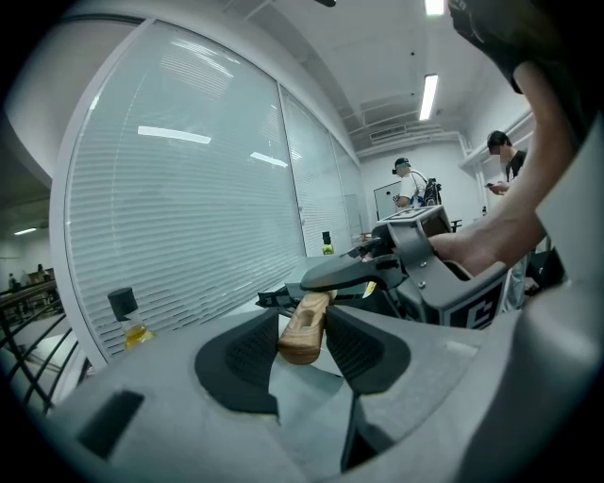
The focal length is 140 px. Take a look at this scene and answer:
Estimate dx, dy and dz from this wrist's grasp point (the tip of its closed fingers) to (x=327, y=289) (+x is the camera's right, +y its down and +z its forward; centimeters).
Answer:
(1.9, 0.0, 3.9)

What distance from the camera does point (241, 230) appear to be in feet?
1.873

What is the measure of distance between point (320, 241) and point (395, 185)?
2103 millimetres

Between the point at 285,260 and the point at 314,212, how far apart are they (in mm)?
448

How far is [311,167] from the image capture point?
1.047m

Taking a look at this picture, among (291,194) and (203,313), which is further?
(291,194)

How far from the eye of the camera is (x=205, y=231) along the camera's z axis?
0.453 metres

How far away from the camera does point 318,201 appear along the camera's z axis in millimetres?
1086

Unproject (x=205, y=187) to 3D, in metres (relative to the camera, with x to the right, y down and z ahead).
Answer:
(-0.357, -0.196, 0.450)

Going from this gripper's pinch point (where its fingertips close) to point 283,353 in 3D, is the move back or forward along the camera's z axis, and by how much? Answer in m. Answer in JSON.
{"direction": "back", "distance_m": 0.026}

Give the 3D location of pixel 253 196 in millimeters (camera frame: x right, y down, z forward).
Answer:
(-225, -202, 625)

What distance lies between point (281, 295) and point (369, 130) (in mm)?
2951

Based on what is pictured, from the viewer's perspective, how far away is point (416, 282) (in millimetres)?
92

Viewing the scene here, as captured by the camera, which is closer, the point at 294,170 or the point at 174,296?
the point at 174,296

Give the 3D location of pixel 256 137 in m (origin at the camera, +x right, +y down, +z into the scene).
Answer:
(-0.238, -0.537, 0.629)

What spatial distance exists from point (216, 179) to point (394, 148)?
2.941 metres

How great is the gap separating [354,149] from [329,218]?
191.1 cm

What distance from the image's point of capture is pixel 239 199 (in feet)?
1.862

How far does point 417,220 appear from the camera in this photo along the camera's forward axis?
0.395 feet

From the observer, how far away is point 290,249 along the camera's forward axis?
2.669ft

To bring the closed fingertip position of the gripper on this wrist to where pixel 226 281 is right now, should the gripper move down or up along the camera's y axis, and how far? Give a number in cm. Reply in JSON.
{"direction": "down", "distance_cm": 10.8}

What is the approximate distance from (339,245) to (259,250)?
91.1cm

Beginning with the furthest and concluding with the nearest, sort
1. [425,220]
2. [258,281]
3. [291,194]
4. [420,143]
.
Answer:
[420,143] > [291,194] > [258,281] > [425,220]

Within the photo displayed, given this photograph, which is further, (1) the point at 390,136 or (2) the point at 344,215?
(1) the point at 390,136

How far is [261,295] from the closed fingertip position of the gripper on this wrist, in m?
0.215

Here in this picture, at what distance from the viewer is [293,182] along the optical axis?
85.7 cm

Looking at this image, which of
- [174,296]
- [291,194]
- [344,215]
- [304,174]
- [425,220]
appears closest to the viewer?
[425,220]
